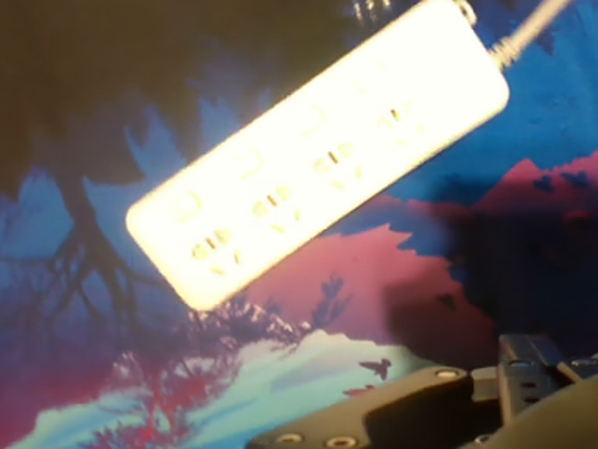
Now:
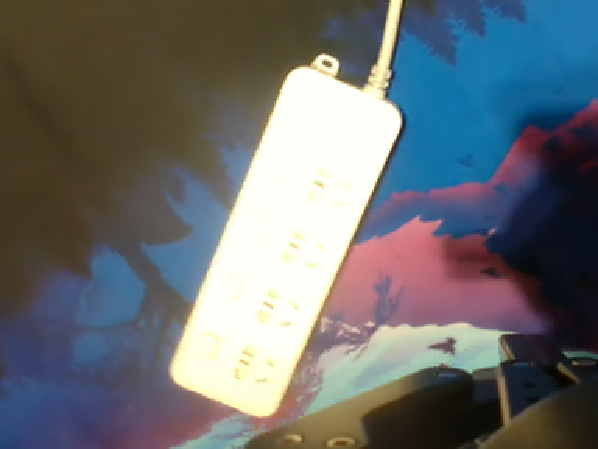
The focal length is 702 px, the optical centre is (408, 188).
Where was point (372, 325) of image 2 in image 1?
[308, 326]
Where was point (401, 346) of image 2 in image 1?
[332, 356]
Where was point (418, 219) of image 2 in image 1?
[387, 226]
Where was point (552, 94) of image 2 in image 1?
[555, 133]
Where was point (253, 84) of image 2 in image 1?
[253, 41]
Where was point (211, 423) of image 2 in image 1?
[102, 391]
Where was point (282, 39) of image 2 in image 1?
[298, 3]
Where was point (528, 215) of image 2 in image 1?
[500, 250]
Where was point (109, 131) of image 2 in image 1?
[84, 48]
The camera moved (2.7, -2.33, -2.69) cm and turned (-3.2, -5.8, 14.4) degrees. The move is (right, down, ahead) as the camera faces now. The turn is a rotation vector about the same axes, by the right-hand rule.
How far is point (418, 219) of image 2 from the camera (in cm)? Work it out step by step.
Match in image 1: (387, 226)
Lens distortion: small
With the camera's turn undone = (387, 226) rotated by (3.2, 5.8, -14.4) degrees = (463, 182)
Shift in x = 463 − 418 = 45 px
Pixels from centre = 463 − 408 = 55 px
Depth = (focal length × move right − pixels from centre × move ahead) / shift = (702 × 2.7 − 55 × (-2.69)) / 45 = (1895.4 − (-147.95)) / 45 = 2043.35 / 45 = 45.4 cm
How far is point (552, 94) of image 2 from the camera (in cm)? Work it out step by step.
Match in image 1: (555, 133)
Lens distortion: small
With the camera's turn undone = (555, 133) rotated by (3.2, 5.8, -14.4) degrees = (608, 47)
Shift in x = 608 − 552 = 56 px
Pixels from centre = 608 − 408 = 200 px
Depth = (focal length × move right − pixels from centre × move ahead) / shift = (702 × 2.7 − 200 × (-2.69)) / 56 = (1895.4 − (-538)) / 56 = 2433.4 / 56 = 43.5 cm
